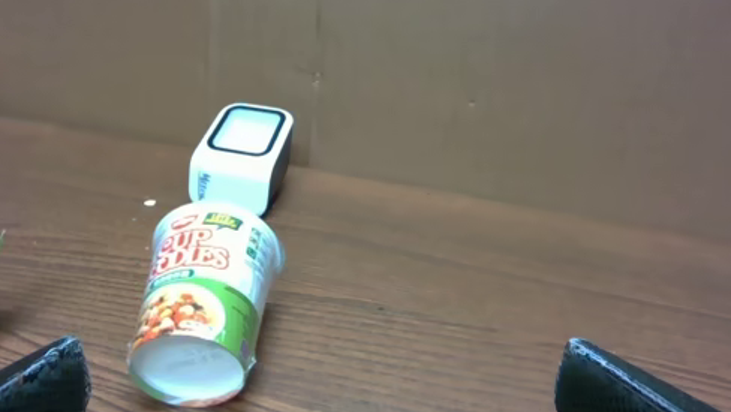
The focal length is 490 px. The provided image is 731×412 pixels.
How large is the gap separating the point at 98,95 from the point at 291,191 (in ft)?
1.119

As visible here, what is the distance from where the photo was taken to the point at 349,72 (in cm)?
60.2

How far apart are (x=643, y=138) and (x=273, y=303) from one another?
463 millimetres

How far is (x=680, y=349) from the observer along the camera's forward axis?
16.53 inches

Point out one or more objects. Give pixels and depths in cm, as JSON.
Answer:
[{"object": "scanner", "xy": [241, 156], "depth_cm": 50.3}, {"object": "cardboard wall", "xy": [519, 56], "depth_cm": 56.5}]

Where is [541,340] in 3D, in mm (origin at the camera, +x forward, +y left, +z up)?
(404, -138, -106)

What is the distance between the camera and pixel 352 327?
1.268 ft

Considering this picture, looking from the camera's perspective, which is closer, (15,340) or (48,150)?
(15,340)

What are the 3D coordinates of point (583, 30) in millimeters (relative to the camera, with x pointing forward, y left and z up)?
(544, -236, 192)

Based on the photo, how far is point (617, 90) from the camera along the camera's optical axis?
56.6cm

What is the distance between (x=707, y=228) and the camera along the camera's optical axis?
618 millimetres

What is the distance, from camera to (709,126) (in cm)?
56.8

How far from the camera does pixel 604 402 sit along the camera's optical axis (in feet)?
0.276

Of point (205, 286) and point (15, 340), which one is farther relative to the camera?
point (15, 340)

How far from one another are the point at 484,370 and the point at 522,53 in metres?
0.365

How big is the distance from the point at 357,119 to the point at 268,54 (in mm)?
140

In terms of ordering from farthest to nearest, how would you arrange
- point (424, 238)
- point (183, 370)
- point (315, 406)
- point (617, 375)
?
point (424, 238), point (315, 406), point (183, 370), point (617, 375)

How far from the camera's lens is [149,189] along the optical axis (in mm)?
545
